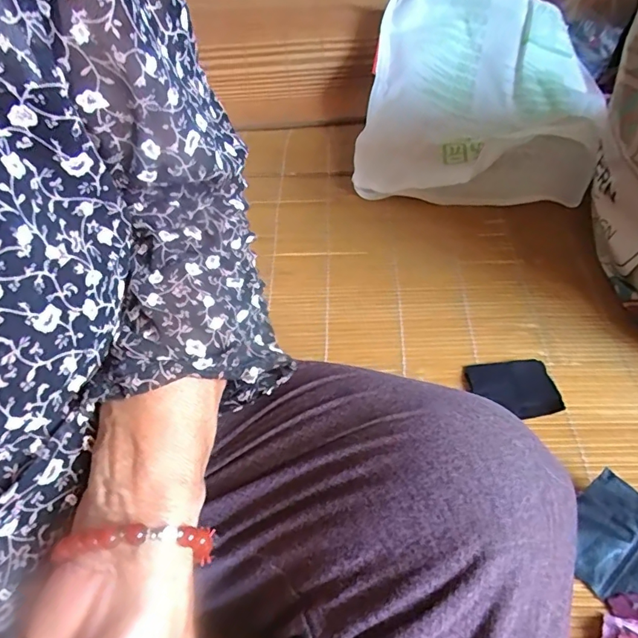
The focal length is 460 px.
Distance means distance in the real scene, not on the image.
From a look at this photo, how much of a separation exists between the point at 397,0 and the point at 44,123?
2.208ft

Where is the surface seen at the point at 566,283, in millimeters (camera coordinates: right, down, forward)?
(252, -36, 452)

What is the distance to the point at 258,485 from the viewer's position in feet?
0.724

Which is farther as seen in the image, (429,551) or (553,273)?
(553,273)

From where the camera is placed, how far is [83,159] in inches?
7.05

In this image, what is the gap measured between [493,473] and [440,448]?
2.2 cm

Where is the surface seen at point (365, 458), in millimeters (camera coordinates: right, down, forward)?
(21, 60, 197)

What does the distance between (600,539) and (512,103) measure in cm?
56.4

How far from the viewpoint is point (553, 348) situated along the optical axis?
405mm

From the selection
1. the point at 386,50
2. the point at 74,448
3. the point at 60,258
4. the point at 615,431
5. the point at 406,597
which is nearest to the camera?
the point at 406,597

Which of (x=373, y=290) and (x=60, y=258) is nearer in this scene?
(x=60, y=258)

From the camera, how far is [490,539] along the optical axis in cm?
16.6

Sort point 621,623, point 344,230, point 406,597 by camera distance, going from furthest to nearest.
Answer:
point 344,230 > point 621,623 > point 406,597

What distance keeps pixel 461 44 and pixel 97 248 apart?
2.125 ft

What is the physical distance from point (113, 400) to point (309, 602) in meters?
0.125

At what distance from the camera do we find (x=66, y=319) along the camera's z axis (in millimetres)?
193

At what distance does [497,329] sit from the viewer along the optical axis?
42.6 centimetres

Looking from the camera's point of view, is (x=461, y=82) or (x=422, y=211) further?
(x=461, y=82)

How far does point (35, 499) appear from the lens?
216 mm

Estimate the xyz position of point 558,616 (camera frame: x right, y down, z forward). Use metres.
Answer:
(0.093, 0.115, 0.174)

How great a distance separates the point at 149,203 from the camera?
0.749 feet

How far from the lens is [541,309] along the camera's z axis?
43.5 cm

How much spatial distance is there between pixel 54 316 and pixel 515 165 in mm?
520
